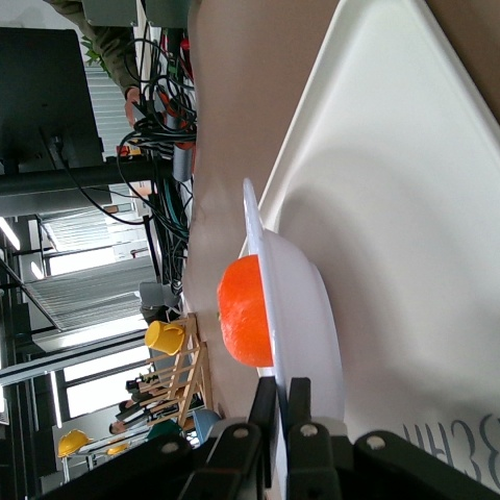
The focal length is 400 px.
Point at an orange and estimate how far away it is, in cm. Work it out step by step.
Position in the image: (244, 327)
Edge pixels: (235, 261), (250, 365)
Span in the image = √((250 - 235)² + (365 - 261)²) = 105 px
Physical span ≈ 6.3 cm
Distance from the camera = focal length · physical span / span in the image = 400 · 6.3 / 105 = 24.0 cm
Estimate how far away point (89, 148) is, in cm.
79.8
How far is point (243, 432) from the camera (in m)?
0.116
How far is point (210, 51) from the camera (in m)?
0.417
